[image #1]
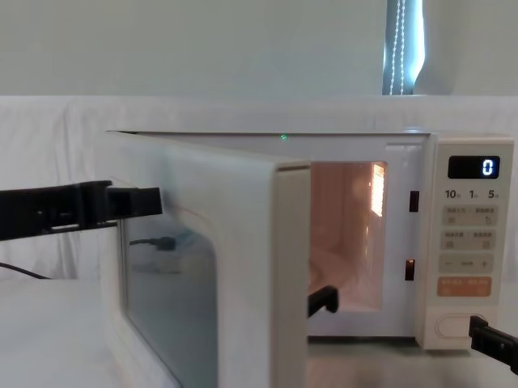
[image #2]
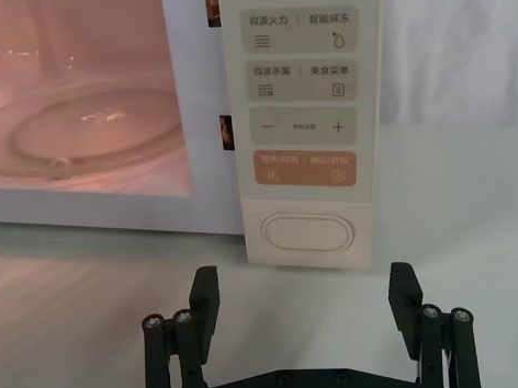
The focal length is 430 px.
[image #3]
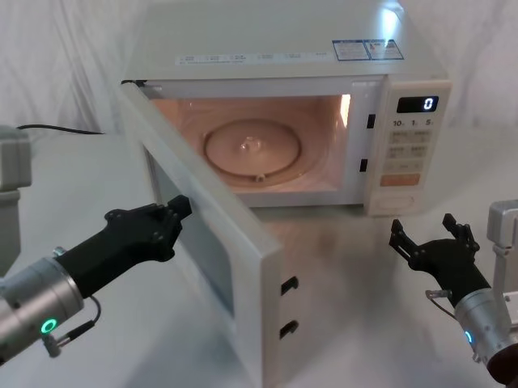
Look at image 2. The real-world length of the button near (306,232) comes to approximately 5.7 cm.
